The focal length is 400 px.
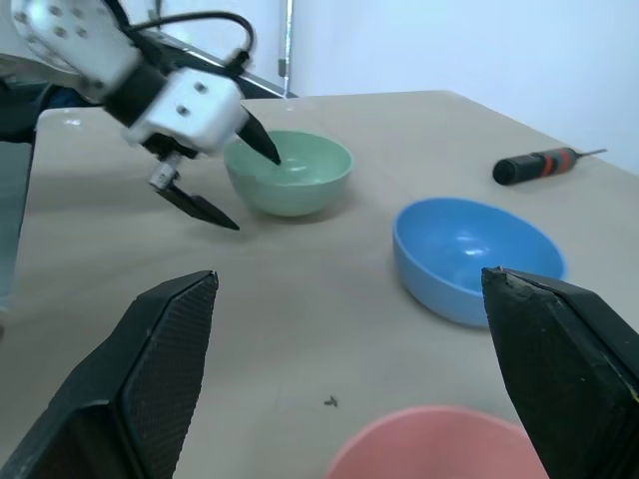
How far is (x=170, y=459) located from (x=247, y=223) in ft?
1.012

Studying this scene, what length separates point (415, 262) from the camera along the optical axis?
27.4 centimetres

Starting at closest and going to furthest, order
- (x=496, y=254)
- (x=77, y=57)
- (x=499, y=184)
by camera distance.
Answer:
(x=77, y=57)
(x=496, y=254)
(x=499, y=184)

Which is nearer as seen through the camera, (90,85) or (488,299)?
(488,299)

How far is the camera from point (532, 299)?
0.252 ft

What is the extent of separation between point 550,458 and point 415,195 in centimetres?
40.6

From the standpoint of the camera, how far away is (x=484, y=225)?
1.145 ft

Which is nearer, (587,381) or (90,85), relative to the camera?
(587,381)

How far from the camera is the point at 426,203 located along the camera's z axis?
13.57 inches

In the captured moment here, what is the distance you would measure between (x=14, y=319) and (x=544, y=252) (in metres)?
0.391

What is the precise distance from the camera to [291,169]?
42.8 centimetres

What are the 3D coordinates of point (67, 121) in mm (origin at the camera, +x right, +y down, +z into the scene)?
(-329, -157, 519)

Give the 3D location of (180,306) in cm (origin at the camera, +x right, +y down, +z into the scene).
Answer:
(-2.6, 1.3, 7.7)

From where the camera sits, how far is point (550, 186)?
52.2cm

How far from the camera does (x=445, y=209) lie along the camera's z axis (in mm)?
351

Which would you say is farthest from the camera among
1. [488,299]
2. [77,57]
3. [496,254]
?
[496,254]

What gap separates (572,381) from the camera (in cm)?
6.5

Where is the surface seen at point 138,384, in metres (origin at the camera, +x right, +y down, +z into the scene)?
(-0.027, 0.022, 0.060)

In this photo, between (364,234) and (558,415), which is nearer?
(558,415)

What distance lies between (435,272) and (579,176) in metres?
0.379

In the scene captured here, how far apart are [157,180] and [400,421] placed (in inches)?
9.29

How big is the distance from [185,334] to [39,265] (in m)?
0.295

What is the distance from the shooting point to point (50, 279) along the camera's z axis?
29.5 cm
